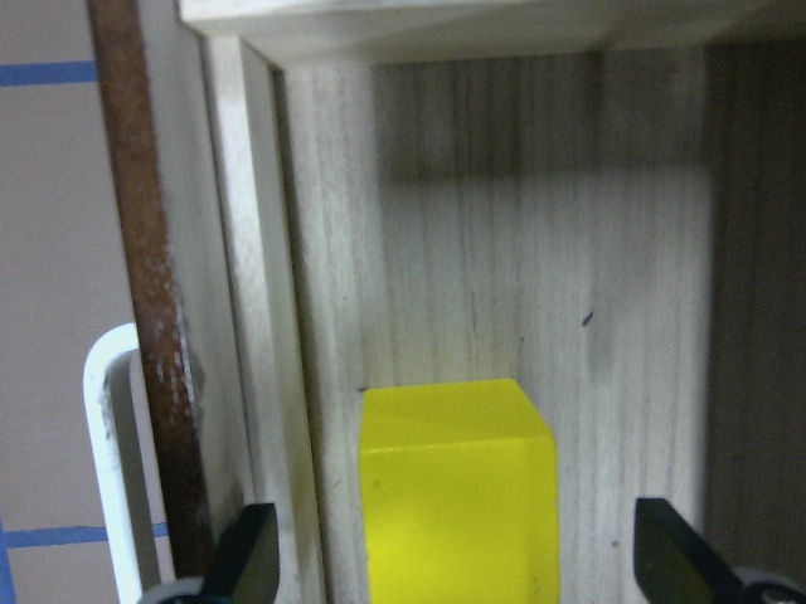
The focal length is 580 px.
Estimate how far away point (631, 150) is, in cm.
17.7
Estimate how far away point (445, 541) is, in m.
0.149
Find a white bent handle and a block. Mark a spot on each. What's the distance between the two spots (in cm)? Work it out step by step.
White bent handle: at (107, 386), depth ≈ 15.6 cm
Block: at (457, 458), depth ≈ 14.5 cm
Difference in the image plane ≈ 9.4 cm
Depth difference = 15.6 - 14.5 = 1.1 cm
Straight-line distance = sqrt(difference in the image plane^2 + depth difference^2) = sqrt(9.4^2 + 1.1^2) = 9.5 cm
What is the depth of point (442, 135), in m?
0.174
